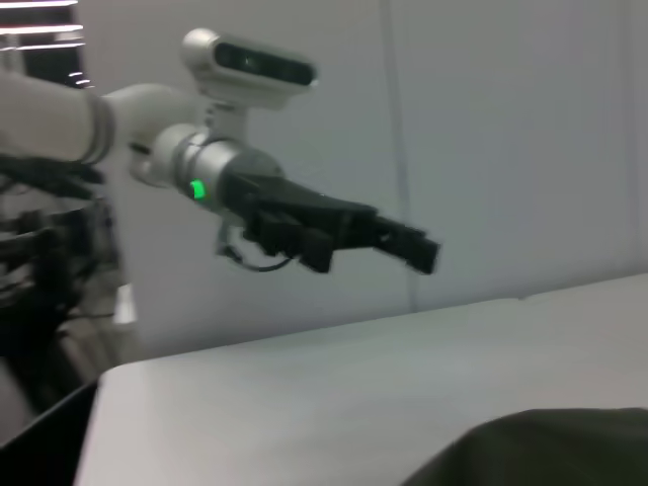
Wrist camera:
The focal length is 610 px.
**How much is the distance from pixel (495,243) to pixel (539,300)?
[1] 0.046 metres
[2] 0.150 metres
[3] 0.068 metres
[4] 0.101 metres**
4

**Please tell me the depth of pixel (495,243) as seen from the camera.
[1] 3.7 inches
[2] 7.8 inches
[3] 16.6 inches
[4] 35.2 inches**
4

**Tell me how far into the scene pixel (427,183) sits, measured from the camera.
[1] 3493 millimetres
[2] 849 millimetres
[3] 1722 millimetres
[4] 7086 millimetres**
2

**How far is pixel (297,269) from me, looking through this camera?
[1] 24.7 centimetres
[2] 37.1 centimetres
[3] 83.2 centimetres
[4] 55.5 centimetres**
3

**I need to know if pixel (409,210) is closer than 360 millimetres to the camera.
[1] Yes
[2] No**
2

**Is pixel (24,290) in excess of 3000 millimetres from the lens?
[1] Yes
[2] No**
2

